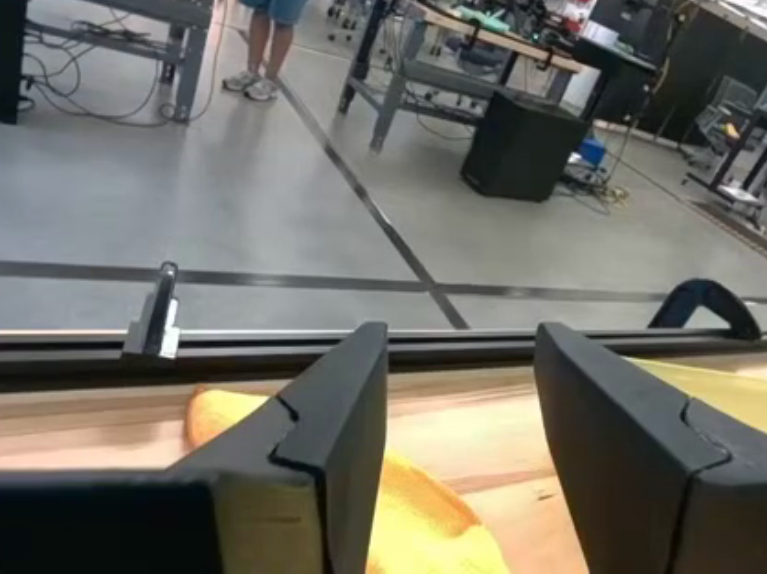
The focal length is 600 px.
tool tip to the yellow microfibre towel near (432, 536) along axis: 124 millimeters
lateral and vertical gripper move to the yellow microfibre towel near (432, 536): Left: 3 millimeters; down: 171 millimeters
